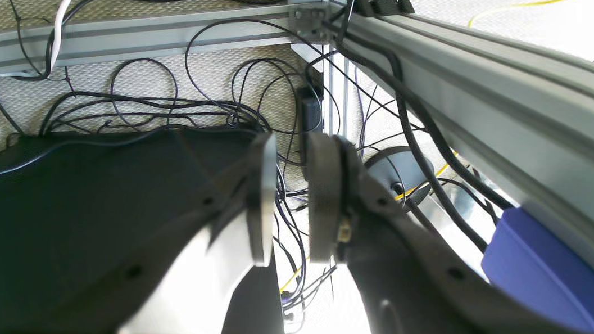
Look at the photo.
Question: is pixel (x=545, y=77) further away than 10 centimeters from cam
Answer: yes

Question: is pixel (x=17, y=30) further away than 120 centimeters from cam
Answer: no

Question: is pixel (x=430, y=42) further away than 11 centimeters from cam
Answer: yes

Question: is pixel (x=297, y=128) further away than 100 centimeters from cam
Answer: no

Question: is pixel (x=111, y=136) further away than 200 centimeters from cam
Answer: no

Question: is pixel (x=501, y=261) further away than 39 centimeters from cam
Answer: no

